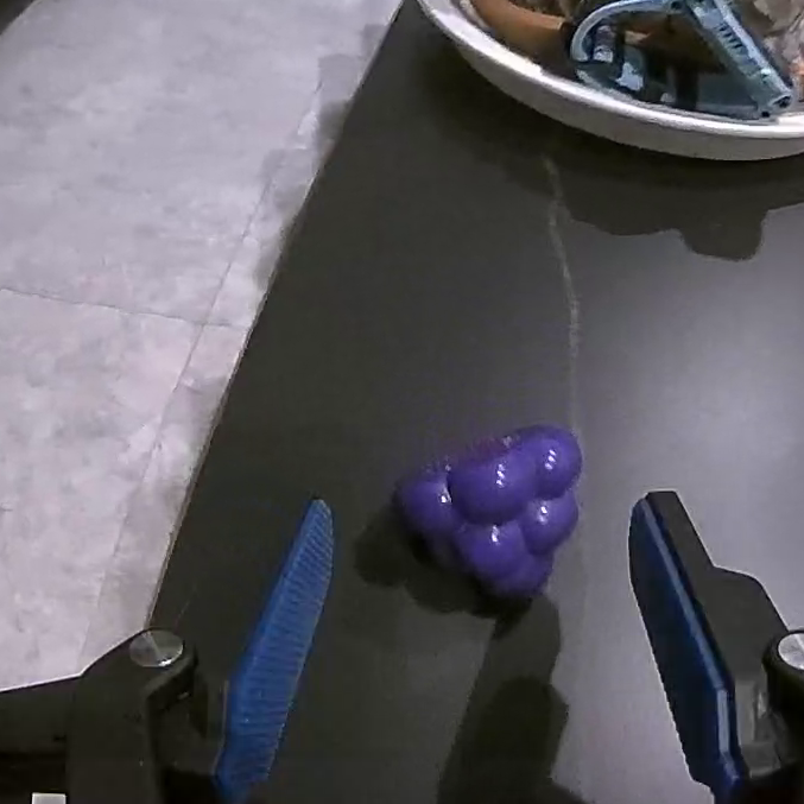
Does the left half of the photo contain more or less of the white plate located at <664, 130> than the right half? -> less
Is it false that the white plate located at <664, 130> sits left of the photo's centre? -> yes
